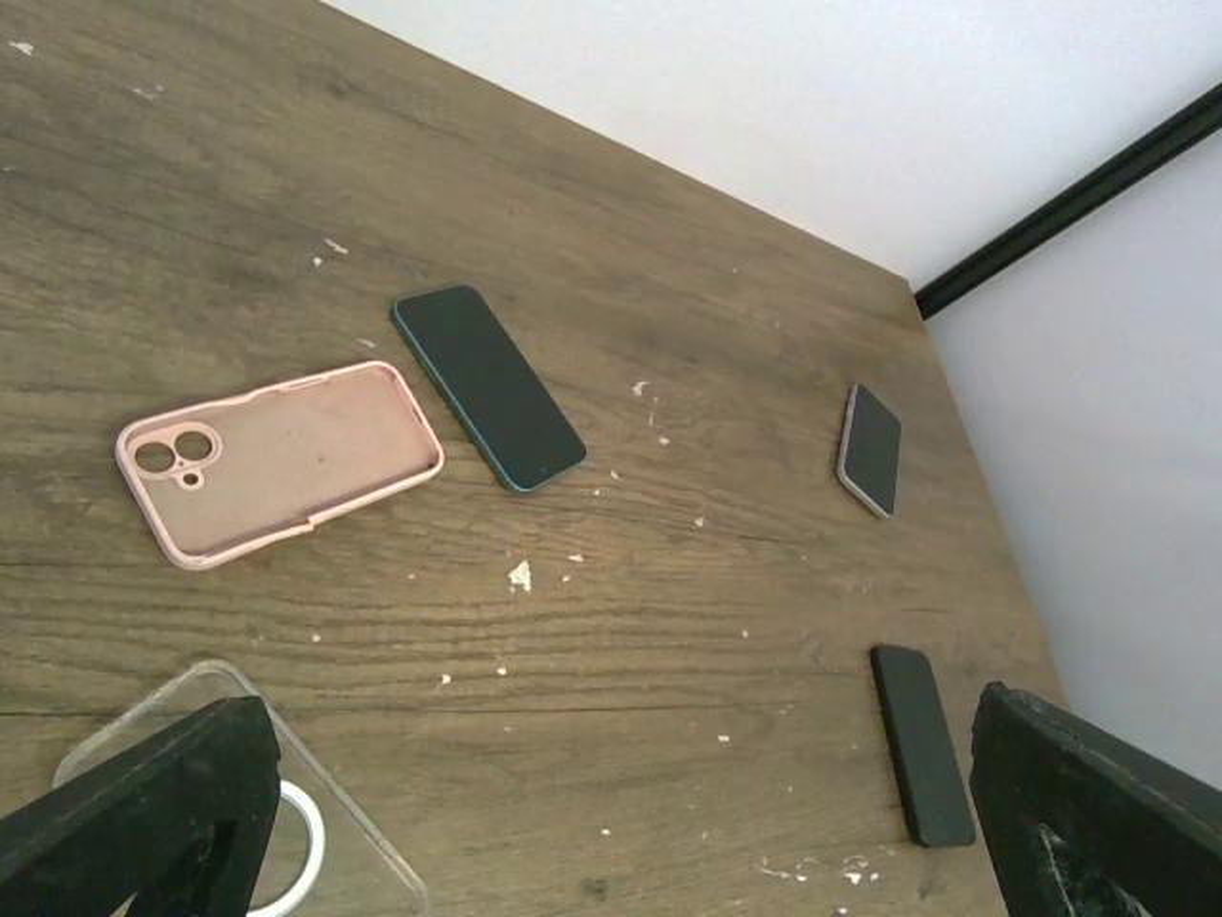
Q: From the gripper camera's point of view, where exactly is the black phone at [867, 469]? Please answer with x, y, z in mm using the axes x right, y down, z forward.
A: [233, 4, 699]
